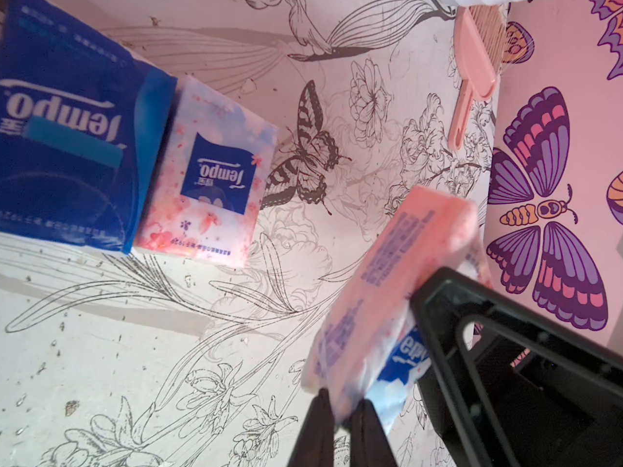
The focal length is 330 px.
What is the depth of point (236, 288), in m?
0.194
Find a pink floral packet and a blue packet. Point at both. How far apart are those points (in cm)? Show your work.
Pink floral packet: pixel (202, 210), depth ≈ 14.6 cm
Blue packet: pixel (53, 176), depth ≈ 10.9 cm
Offset in the image plane ≈ 3.4 cm
Depth offset = 14.6 - 10.9 = 3.7 cm
Straight-line distance = √(offset in the image plane² + depth offset²) = √(3.4² + 3.7²) = 5.0 cm
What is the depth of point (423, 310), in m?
0.082
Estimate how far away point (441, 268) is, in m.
0.088
